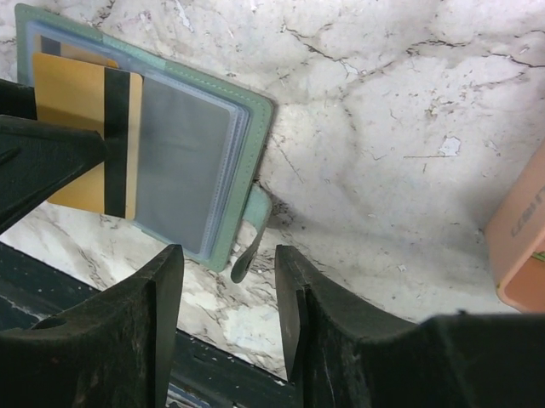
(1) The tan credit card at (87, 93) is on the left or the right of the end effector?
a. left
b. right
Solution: a
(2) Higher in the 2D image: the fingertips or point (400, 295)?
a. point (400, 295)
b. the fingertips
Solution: b
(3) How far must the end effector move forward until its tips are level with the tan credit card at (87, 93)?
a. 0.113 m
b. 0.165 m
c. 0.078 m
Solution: c
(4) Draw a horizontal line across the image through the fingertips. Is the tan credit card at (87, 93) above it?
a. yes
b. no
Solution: a
